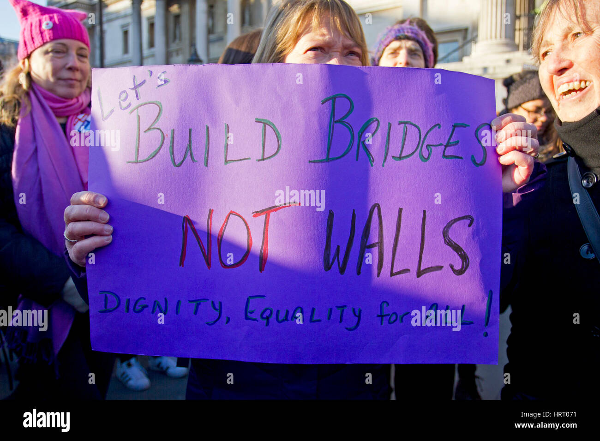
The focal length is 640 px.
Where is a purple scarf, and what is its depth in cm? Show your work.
Pixel: (47, 199)
Edges: (35, 360), (52, 93)
Span in the image = √((52 − 35)² + (360 − 93)²) = 268 px
Actual span ≈ 64.4 cm
Depth = focal length × actual span / span in the image = 640 × 64.4 / 268 = 153.8 cm
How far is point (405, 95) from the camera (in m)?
1.167
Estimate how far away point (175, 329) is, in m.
1.177
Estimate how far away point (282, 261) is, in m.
1.158
